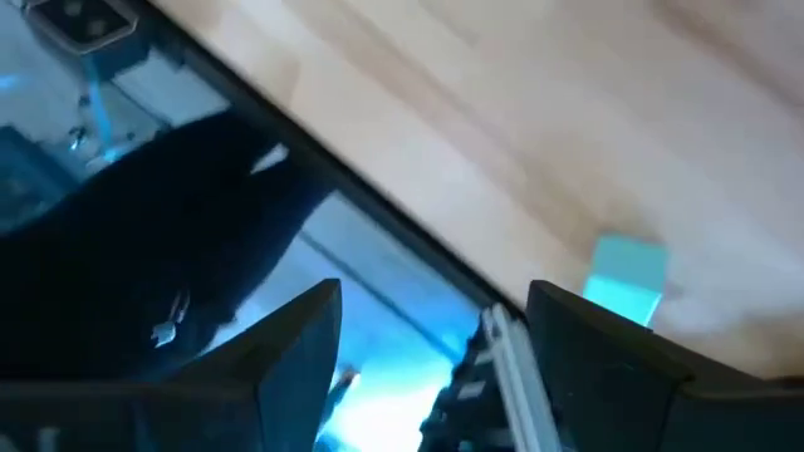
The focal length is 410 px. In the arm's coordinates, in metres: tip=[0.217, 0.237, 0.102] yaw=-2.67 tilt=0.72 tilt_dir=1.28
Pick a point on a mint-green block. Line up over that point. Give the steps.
Mint-green block: at (623, 288)
Spot straight below the gripper: (561, 98)
Error right in the picture: about 0.056 m
Error up in the picture: about -0.061 m
Picture right, in the arm's axes = (cos(yaw), sin(yaw)) = (cos(-2.67), sin(-2.67)) = (-0.891, -0.454)
Picture up, in the arm's axes = (-sin(yaw), cos(yaw)) = (0.454, -0.891)
Move = error right * picture right + error up * picture up = 0.056 * (-0.891, -0.454) + (-0.061) * (0.454, -0.891) = (-0.078, 0.029) m
Goal = tip + move = (0.217, 0.237) + (-0.078, 0.029) = (0.139, 0.266) m
Distance to move = sqrt((-0.078)^2 + 0.029^2) = 0.083 m
Lined up before the move (within 0.02 m)? 0.083 >= 0.02, so no
